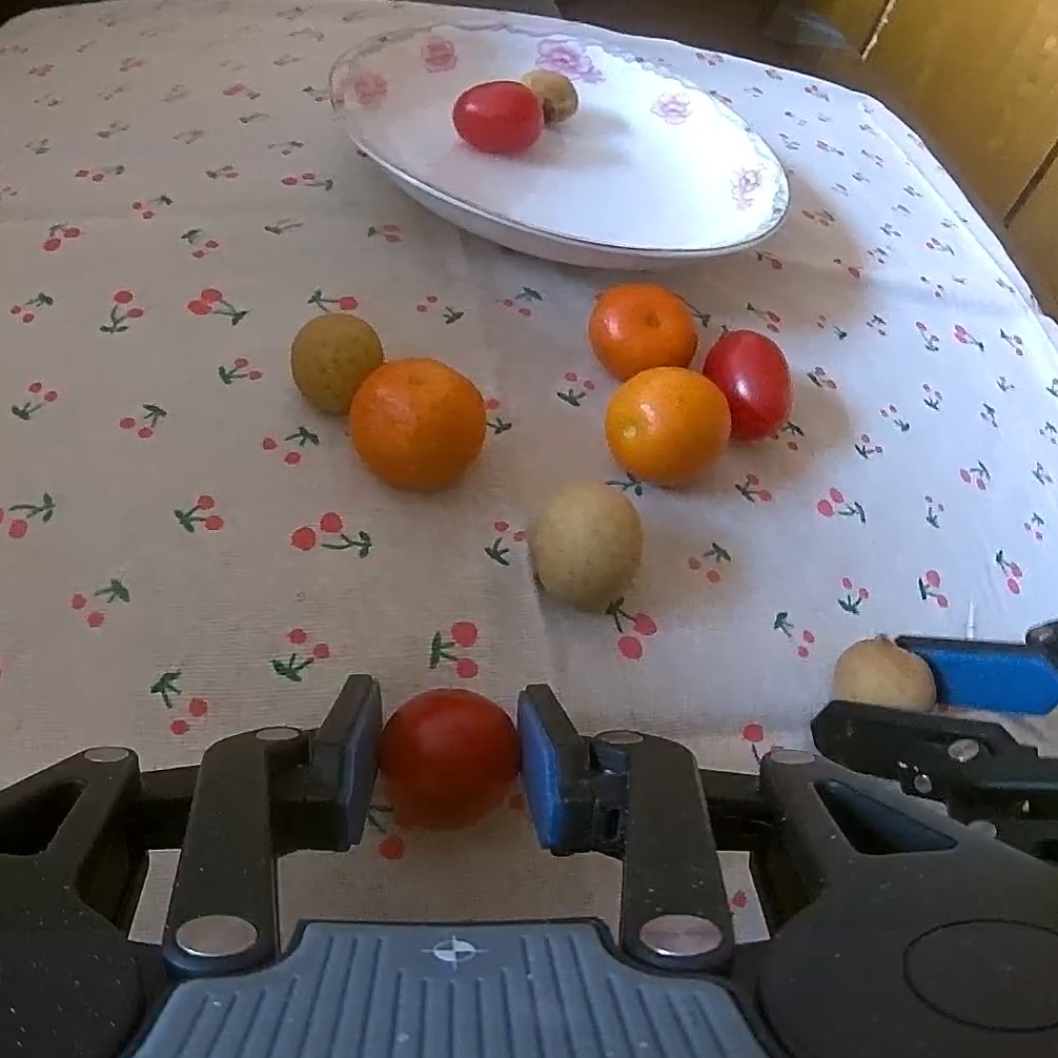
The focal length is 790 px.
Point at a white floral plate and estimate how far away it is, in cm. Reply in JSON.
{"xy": [656, 174], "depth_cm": 31.1}
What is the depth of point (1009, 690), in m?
0.16
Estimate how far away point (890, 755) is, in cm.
16.3
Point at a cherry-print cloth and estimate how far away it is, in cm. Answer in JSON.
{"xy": [8, 496], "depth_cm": 18.2}
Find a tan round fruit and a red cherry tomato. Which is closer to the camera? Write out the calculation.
Tan round fruit: at (336, 349), depth ~ 20.4 cm
Red cherry tomato: at (446, 748), depth ~ 13.7 cm
Depths: 13.7 < 20.4
Closer to the camera: red cherry tomato
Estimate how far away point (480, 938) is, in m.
0.06
